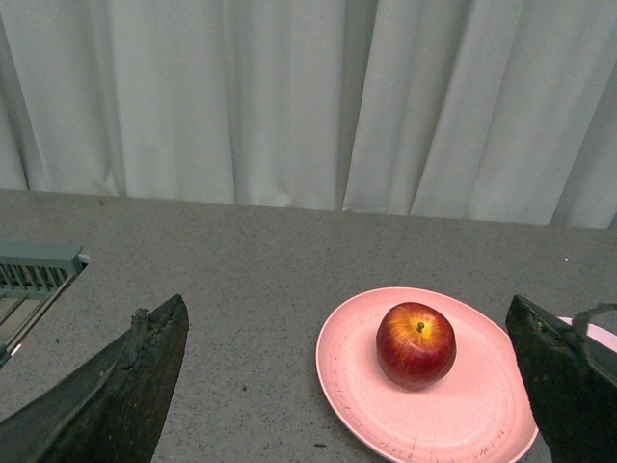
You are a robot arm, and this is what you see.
[request] dist the surface at <201, 114> to the surface at <211, 302>?
[reply] 32.0cm
[request] please estimate depth for the surface at <365, 287>
[reply] 53.8cm
[request] Estimate how far from the lens the surface at <201, 114> is.
[reply] 63.3cm
[request] i need the depth for the surface at <211, 302>
[reply] 50.1cm
